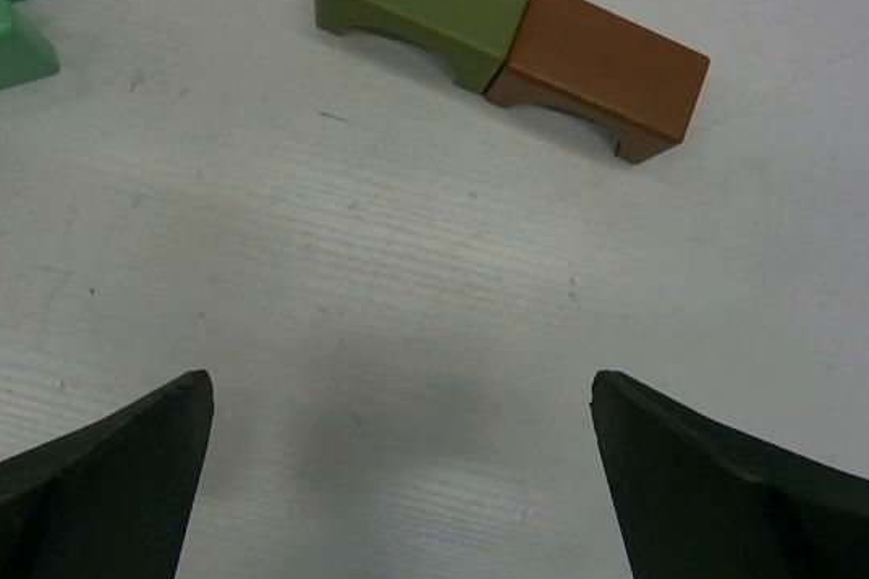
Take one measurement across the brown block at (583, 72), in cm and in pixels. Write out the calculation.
Real span: about 5.8 cm
Opposite edges: (515, 41), (690, 120)
Span in pixels = sqrt((690 - 515)^2 + (120 - 41)^2) = 192 px
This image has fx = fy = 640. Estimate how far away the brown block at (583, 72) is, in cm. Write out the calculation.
Depth = focal length * real span / span in pixels = 640 * 5.8 / 192 = 19.3 cm
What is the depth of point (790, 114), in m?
0.223
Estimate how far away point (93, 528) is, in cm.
9.2
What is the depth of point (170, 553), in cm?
12.2
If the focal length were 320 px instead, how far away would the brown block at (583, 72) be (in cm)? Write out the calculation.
Depth = focal length * real span / span in pixels = 320 * 5.8 / 192 = 9.7 cm
